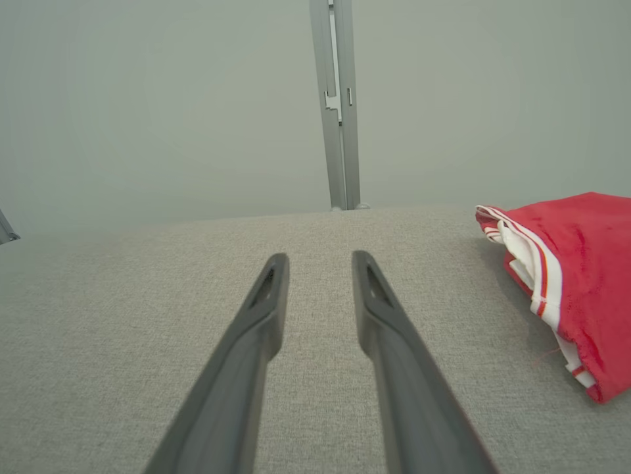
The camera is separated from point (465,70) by 64.0 centimetres.
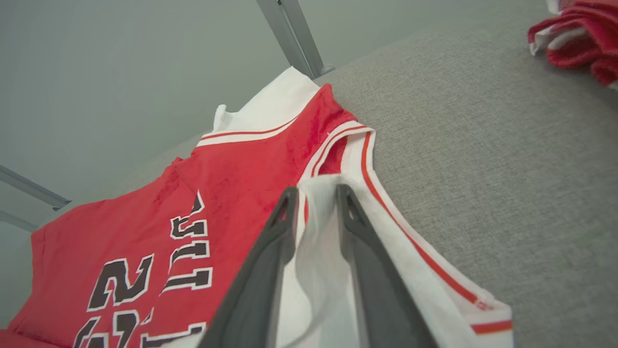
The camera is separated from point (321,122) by 19.9 centimetres.
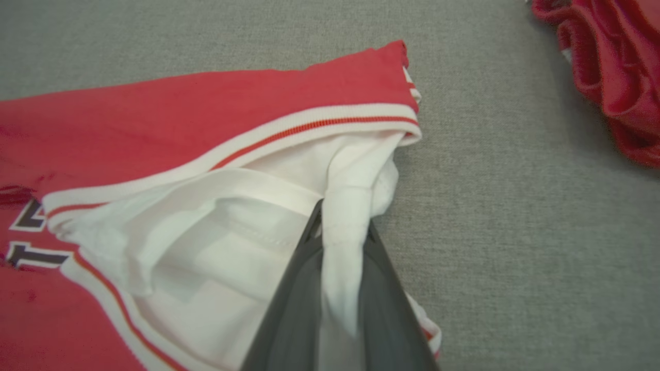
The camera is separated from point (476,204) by 11.7 centimetres.
